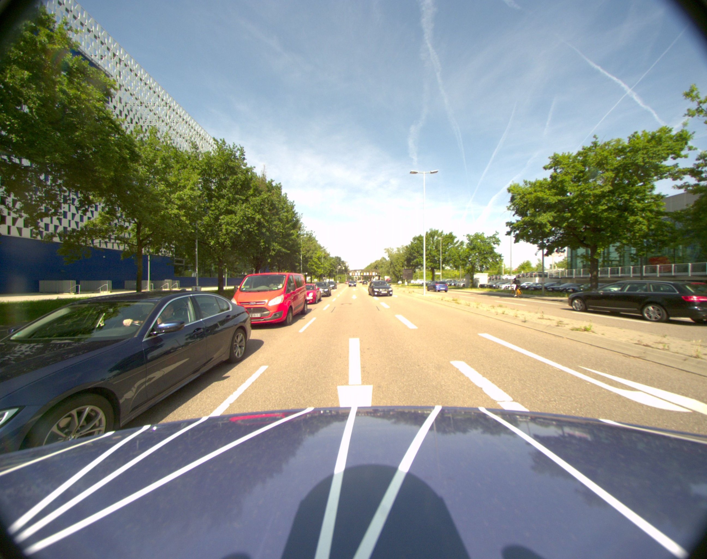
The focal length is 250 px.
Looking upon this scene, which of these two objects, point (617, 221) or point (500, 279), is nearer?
point (617, 221)

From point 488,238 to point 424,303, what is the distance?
27.3m

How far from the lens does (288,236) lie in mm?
35885

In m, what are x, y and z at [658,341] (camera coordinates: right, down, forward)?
(7.58, 1.46, 6.20)

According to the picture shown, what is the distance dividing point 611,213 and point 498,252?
1785 centimetres

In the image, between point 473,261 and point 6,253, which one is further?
point 473,261

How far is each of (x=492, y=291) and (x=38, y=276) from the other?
4645 cm

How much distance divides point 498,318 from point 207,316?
28.9ft

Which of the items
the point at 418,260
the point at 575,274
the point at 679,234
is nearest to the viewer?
the point at 679,234

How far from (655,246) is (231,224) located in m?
31.2

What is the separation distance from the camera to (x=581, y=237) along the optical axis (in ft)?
71.5

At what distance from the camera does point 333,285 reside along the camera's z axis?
4735 centimetres

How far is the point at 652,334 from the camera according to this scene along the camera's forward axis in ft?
23.1

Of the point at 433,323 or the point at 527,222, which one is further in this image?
the point at 527,222

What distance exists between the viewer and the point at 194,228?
807 inches

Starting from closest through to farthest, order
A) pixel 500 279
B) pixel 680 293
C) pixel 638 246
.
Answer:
pixel 680 293, pixel 638 246, pixel 500 279

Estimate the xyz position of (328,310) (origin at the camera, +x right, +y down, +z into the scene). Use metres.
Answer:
(-1.49, 1.59, 13.85)

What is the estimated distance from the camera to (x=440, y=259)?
62.6 meters

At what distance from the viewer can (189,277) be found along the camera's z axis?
4187 cm

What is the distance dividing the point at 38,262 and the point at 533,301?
41.9 m

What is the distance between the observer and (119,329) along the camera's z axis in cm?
377

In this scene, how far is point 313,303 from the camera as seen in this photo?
1666cm

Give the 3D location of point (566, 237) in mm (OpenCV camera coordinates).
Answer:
(19886, -4245, 23312)
